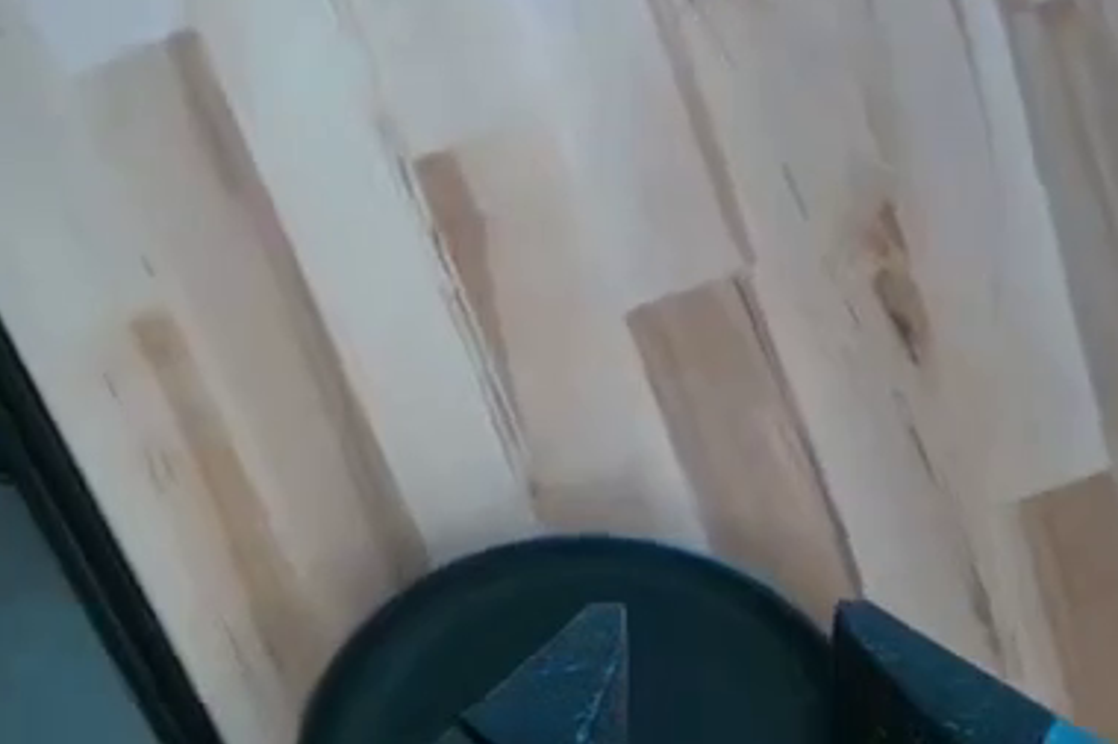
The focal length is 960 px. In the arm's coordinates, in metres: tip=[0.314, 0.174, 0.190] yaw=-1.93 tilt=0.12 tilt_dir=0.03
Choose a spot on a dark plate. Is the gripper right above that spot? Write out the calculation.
Dark plate: at (716, 727)
Going straight down, the gripper lands at: (709, 387)
Error right in the image: about 0.004 m
Error up in the image: about -0.112 m
Image right, in the arm's axes = (cos(yaw), sin(yaw)) = (cos(-1.93), sin(-1.93)) = (-0.352, -0.936)
Image up, in the arm's axes = (-sin(yaw), cos(yaw)) = (0.936, -0.352)
Move = error right * image right + error up * image up = 0.004 * (-0.352, -0.936) + (-0.112) * (0.936, -0.352) = (-0.106, 0.036) m
Target = tip + move = (0.314, 0.174) + (-0.106, 0.036) = (0.208, 0.210) m
Length of the move = sqrt((-0.106)^2 + 0.036^2) = 0.112 m
Lined up (within 0.02 m)? 0.112 >= 0.02, so no
